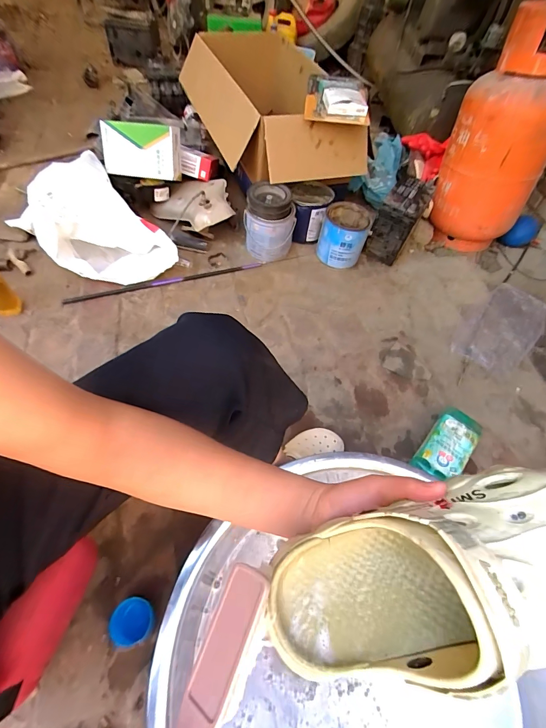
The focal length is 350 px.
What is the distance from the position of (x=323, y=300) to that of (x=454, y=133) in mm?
665

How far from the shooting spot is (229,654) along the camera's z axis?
0.244 m

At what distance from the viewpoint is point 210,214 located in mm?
1171

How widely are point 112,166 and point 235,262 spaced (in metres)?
0.579

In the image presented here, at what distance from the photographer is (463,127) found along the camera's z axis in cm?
104.3

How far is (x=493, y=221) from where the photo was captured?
1192mm

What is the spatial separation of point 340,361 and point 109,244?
78.2 cm

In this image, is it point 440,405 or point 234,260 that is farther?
point 234,260

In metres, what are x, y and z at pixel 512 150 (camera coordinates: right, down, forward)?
(0.681, -0.609, 0.995)

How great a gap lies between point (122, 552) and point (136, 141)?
1.203 metres

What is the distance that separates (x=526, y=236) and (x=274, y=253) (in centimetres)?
95.1

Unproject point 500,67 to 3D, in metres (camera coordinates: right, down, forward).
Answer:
(0.610, -0.796, 0.938)

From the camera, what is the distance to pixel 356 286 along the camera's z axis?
45.63 inches

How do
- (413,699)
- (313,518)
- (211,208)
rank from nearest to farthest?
(313,518)
(413,699)
(211,208)

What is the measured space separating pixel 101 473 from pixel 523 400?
3.416ft

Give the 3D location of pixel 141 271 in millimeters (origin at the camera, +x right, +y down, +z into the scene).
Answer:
(-409, -287, 1086)

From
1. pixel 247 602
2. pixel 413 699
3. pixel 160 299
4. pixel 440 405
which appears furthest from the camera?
pixel 160 299

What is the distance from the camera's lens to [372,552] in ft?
0.853

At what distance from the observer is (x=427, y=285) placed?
1194 millimetres

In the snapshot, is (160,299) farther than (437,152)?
No

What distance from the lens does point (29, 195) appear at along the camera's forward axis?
42.88 inches

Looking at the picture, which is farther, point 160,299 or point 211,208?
point 211,208

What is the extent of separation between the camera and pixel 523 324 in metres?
1.082
